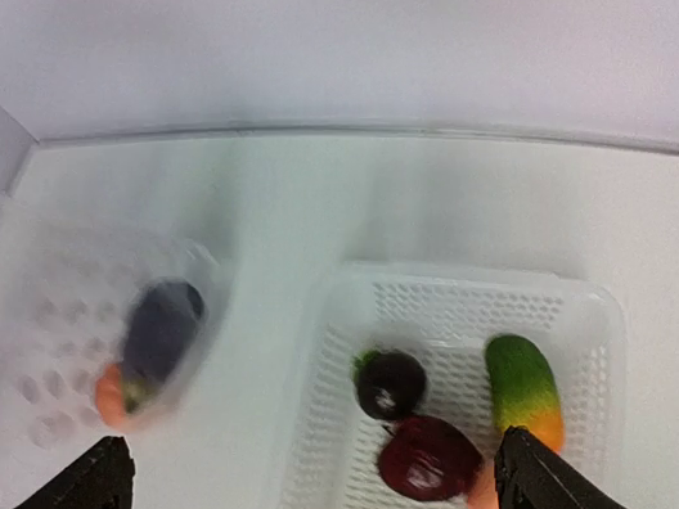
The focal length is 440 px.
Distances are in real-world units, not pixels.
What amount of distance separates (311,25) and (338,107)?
0.444 ft

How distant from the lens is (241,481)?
1.342ft

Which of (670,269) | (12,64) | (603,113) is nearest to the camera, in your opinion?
(670,269)

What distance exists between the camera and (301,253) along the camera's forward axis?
1.641 feet

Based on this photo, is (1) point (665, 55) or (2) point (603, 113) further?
(2) point (603, 113)

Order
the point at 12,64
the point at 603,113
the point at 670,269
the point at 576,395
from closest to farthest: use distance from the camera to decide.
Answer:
1. the point at 576,395
2. the point at 670,269
3. the point at 603,113
4. the point at 12,64

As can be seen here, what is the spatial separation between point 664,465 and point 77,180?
88.6 cm

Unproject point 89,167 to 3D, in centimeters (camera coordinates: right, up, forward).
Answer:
(-41.2, 14.2, 63.9)

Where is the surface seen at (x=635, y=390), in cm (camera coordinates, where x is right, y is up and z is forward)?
(30.3, -13.9, 36.8)

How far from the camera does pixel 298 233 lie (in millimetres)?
511

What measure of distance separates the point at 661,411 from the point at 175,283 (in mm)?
525

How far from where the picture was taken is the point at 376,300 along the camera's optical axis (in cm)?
39.9

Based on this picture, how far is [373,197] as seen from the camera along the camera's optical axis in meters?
0.512

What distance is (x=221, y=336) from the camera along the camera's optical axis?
47.8cm

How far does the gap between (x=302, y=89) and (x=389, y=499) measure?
0.480 meters

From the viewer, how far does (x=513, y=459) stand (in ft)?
0.289

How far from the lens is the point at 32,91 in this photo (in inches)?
22.90

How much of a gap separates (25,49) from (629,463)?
92.1cm

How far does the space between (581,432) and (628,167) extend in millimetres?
332

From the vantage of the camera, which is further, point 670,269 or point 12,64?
point 12,64

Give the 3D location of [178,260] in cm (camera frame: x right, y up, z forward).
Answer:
(-20.2, -0.8, 52.9)

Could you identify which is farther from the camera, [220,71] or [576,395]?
[220,71]

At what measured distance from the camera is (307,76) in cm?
51.5
